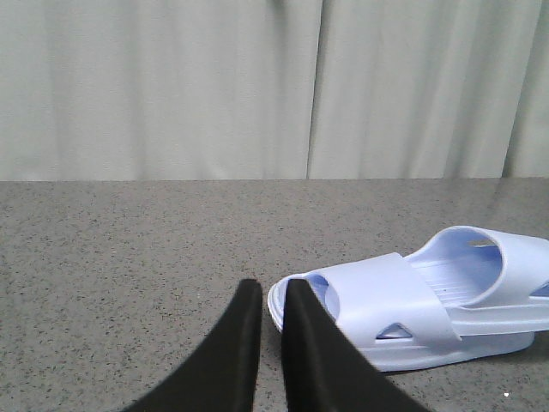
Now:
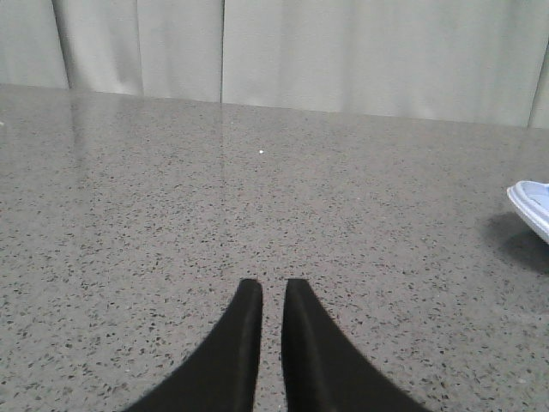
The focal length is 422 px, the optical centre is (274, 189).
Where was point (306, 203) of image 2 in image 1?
[81, 334]
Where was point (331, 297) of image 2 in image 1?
out of view
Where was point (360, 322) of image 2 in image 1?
out of view
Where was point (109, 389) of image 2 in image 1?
out of view
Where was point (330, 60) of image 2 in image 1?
[116, 130]
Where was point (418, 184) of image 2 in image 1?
[204, 276]
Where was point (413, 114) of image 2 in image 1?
[208, 175]
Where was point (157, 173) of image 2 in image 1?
out of view
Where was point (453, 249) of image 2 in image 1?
hidden
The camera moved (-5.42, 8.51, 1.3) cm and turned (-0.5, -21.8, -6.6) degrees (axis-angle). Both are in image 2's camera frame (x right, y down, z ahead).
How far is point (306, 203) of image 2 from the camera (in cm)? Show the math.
Match in image 1: (81, 334)
Lens distortion: small
With the camera's turn undone = (81, 334) rotated by (0.5, 21.8, 6.6) degrees = (240, 304)
Shift in y = 304 - 203 = 101 px
Pixels from centre = 304 - 189 = 115 px
Depth = (focal length * move down - pixels from centre * move ahead) / shift = (422 * 8.51 - 115 * 1.3) / 101 = (3591.22 - 149.5) / 101 = 3441.72 / 101 = 34.1 cm
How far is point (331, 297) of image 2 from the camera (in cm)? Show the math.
Match in image 1: out of view, so can't triangulate
Depth by eye ≈ 24.3 cm
